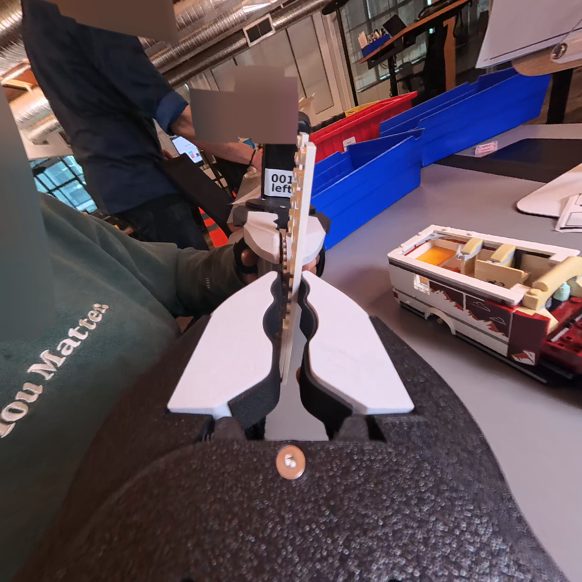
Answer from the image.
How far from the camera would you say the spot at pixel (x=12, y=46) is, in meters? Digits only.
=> 2.530
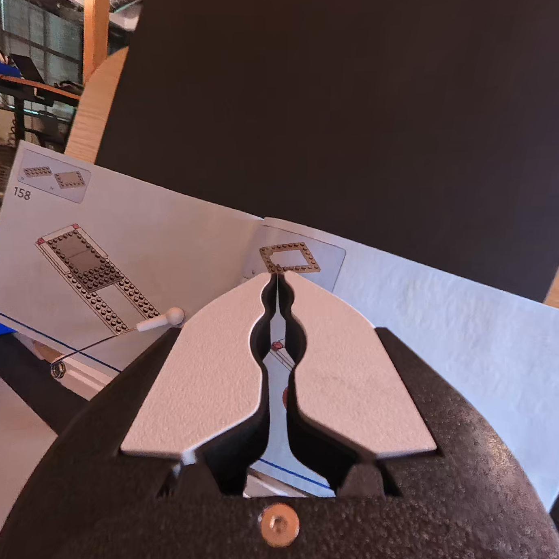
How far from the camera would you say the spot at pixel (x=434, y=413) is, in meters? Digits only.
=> 0.069
